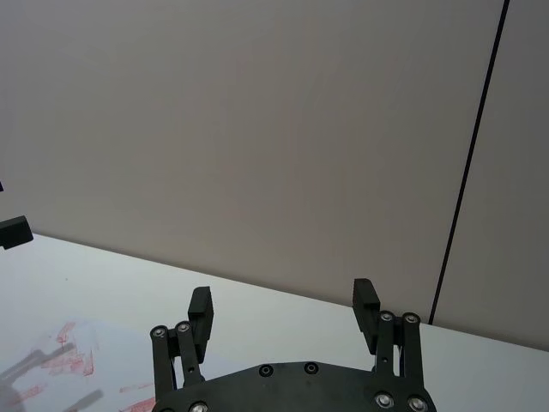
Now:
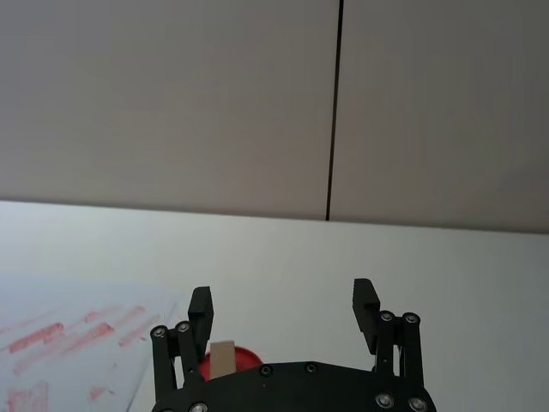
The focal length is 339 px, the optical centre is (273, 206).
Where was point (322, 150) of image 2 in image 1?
[438, 254]
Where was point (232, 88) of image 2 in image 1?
[356, 186]
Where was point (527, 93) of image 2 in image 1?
out of view
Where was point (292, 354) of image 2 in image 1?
out of view
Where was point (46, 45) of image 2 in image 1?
[198, 133]
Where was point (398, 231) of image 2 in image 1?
[517, 350]
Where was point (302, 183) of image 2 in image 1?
[411, 282]
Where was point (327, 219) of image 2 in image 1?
[431, 321]
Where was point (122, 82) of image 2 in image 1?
[254, 169]
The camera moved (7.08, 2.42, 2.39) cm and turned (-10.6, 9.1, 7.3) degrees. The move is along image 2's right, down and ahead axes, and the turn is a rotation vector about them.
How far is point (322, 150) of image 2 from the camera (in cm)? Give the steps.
Same point in image 1: (438, 254)
Lens distortion: small
With the camera's turn undone = (438, 254) rotated by (10.6, -9.1, -7.3) degrees = (376, 173)
Disparity in x = 376 - 322 = 54 px
Pixels from centre = 376 - 273 = 103 px
Depth = (focal length × move right - pixels from centre × move ahead) / disparity = (339 × 7.08 - 103 × 2.39) / 54 = (2400.12 - 246.17) / 54 = 2153.95 / 54 = 39.9 cm
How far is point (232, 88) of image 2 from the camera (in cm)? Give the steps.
Same point in image 1: (356, 186)
Lens distortion: small
With the camera's turn undone = (356, 186) rotated by (10.6, -9.1, -7.3) degrees = (295, 116)
Disparity in x = 295 - 232 = 63 px
Pixels from centre = 295 - 273 = 22 px
Depth = (focal length × move right - pixels from centre × move ahead) / disparity = (339 × 7.08 - 22 × 2.39) / 63 = (2400.12 - 52.58) / 63 = 2347.54 / 63 = 37.3 cm
